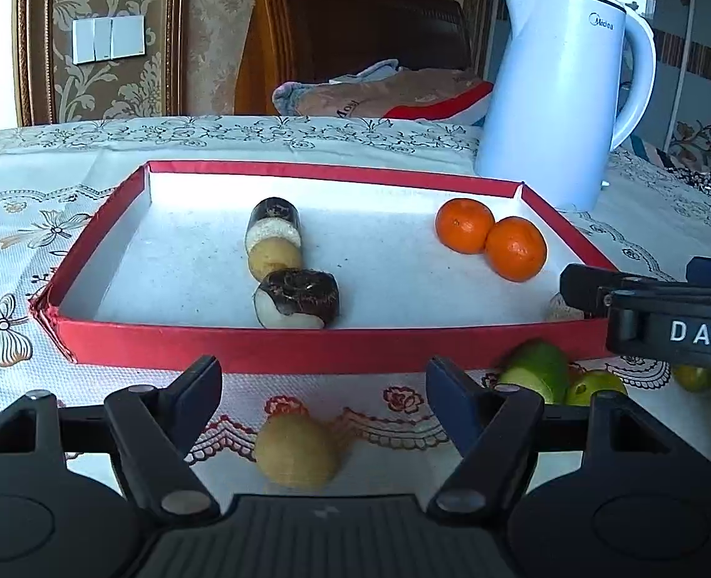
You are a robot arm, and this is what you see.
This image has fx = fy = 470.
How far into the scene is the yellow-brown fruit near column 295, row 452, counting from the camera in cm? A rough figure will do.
16
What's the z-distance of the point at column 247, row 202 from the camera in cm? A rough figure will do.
35
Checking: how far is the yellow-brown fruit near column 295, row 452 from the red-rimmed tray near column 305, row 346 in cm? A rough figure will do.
5
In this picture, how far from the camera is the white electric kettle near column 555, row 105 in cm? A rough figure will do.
41
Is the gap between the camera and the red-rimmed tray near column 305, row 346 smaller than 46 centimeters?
Yes
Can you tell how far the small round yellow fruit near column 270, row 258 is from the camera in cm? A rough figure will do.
26
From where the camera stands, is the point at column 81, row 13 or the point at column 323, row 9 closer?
point at column 81, row 13
